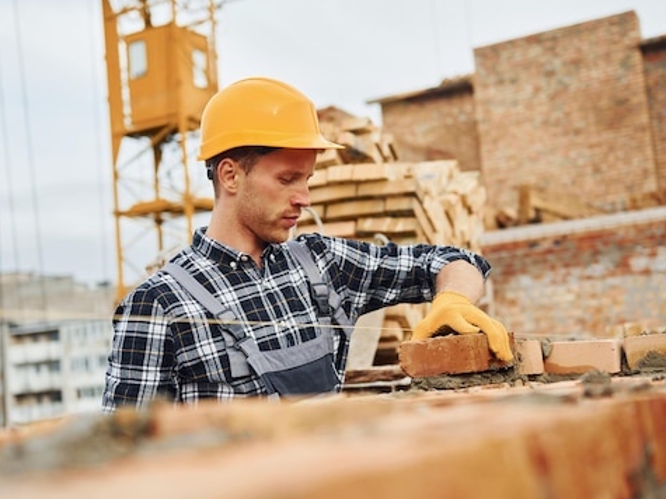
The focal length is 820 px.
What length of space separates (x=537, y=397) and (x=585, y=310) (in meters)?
8.90

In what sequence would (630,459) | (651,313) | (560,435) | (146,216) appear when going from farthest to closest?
(146,216) → (651,313) → (630,459) → (560,435)

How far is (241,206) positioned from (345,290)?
59cm

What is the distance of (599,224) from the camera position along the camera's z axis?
9.74 meters

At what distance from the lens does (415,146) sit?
16908mm

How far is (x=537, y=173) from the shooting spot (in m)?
15.6

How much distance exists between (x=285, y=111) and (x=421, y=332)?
0.93m

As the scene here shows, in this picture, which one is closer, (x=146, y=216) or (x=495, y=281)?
(x=495, y=281)

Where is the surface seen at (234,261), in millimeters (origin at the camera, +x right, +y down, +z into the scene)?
(-350, 42, 2911)

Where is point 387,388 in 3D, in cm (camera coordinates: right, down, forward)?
(25, 65, 380)

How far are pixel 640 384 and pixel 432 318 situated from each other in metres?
1.34

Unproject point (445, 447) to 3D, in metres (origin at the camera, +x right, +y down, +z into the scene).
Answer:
(0.10, 0.17, 0.72)

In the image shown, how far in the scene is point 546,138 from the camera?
51.0 ft

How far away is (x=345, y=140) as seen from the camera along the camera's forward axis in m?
5.82

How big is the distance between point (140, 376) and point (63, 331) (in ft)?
147

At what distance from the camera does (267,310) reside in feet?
9.32

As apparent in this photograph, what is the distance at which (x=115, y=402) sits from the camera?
103 inches

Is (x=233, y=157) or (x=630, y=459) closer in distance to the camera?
(x=630, y=459)

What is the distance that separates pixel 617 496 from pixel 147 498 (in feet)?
2.23

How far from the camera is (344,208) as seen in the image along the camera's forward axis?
5582 millimetres

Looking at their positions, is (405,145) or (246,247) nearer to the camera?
(246,247)

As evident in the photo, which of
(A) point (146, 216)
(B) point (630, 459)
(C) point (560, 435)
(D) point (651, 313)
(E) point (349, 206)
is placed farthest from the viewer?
(A) point (146, 216)

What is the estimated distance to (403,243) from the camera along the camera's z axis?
537cm
